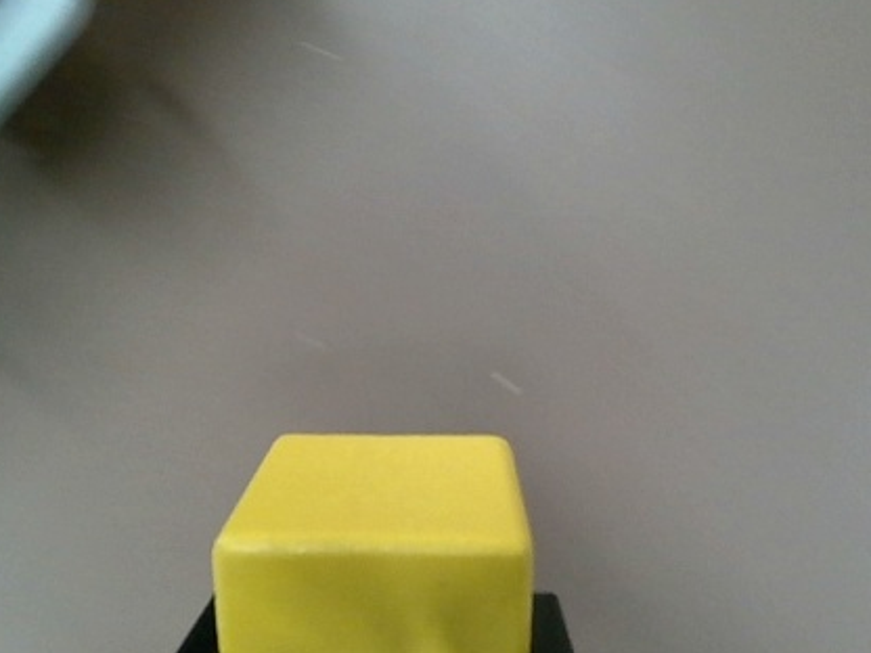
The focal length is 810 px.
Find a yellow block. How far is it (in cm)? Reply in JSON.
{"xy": [371, 557], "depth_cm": 12.3}
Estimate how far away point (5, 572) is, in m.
0.46
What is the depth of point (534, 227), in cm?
40.4
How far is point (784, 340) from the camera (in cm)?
40.3
